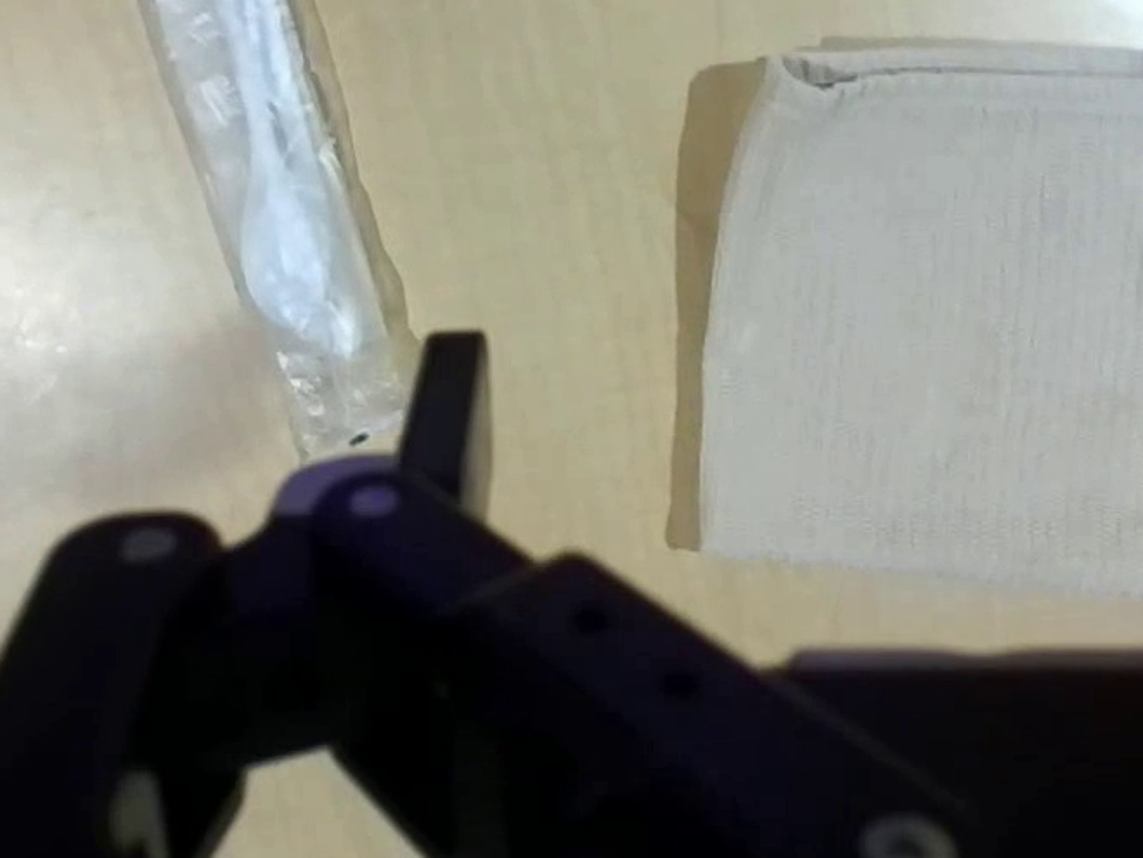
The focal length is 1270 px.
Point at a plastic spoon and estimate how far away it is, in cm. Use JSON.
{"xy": [286, 222], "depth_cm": 44.1}
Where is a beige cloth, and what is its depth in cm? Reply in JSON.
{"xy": [1008, 325], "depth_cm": 44.8}
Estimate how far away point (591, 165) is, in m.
0.455
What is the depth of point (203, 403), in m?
0.466
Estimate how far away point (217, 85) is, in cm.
44.1
